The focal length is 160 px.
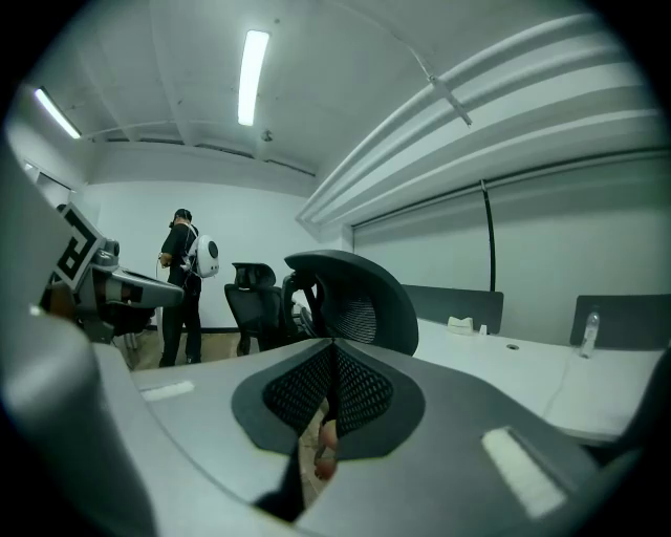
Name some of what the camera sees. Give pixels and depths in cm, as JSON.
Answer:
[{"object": "office chair", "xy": [351, 295], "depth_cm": 24.0}]

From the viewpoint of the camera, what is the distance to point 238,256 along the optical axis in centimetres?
224.6

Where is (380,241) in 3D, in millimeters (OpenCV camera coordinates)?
(531, -264, 1843)

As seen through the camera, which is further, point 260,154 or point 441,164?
point 260,154

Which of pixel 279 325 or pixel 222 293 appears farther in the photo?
pixel 222 293

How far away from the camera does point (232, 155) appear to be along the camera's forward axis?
88.70 inches

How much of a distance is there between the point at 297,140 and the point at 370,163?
6.171 ft

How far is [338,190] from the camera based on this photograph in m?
1.688

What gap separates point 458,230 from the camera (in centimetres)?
105.4

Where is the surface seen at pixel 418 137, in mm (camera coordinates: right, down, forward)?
(552, -834, 817)

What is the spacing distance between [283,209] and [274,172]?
77.7cm

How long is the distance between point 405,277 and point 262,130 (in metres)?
2.555

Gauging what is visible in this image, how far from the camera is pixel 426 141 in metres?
0.986

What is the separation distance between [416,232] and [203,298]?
292.5 centimetres

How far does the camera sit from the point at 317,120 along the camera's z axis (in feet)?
5.994

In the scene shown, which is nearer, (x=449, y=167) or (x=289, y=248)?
(x=449, y=167)

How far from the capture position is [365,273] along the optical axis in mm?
185

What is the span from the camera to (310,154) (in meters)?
2.614
